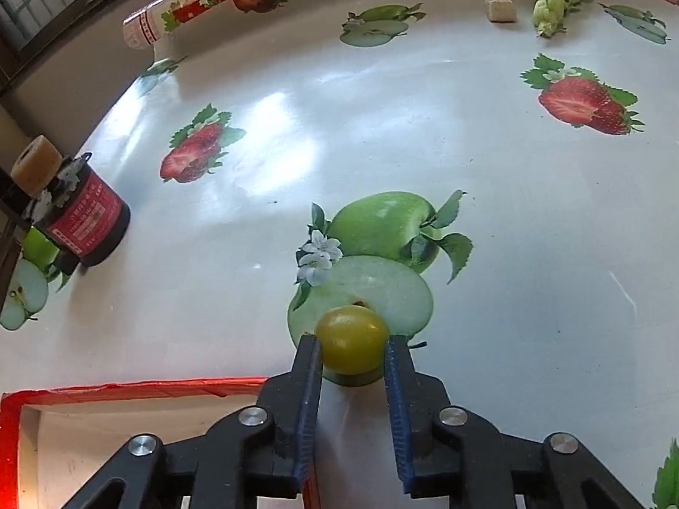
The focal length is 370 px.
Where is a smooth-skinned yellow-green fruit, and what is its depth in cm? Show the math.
Location: (350, 338)
Endpoints: (345, 306), (362, 372)
Size in pixels = √((362 − 345)² + (372 − 306)²) = 68 px
Real size ≈ 2.5 cm
Depth = focal length × real size ÷ size in pixels = 370 × 2.5 ÷ 68 = 13.6 cm
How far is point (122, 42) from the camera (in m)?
1.027
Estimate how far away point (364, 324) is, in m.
0.127
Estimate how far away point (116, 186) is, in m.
0.257
